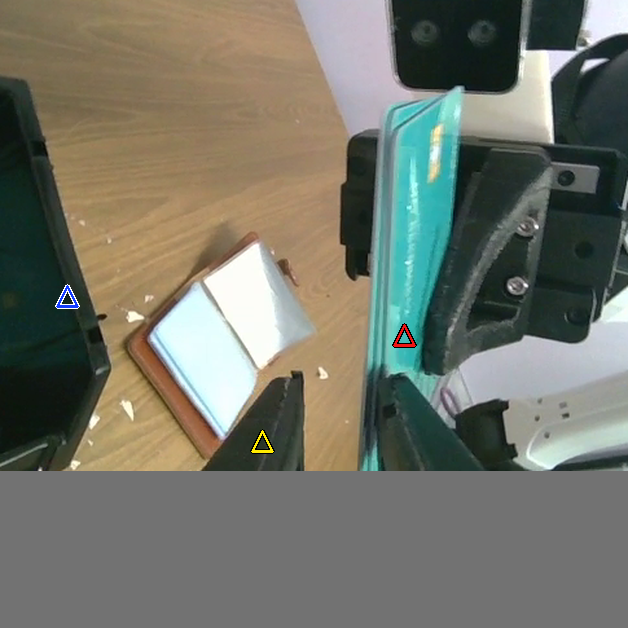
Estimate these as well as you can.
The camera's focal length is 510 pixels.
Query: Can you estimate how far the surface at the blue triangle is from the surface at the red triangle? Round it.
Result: 18 centimeters
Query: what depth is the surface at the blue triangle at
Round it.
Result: 23 centimeters
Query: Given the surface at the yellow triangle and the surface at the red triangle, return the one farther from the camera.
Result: the surface at the red triangle
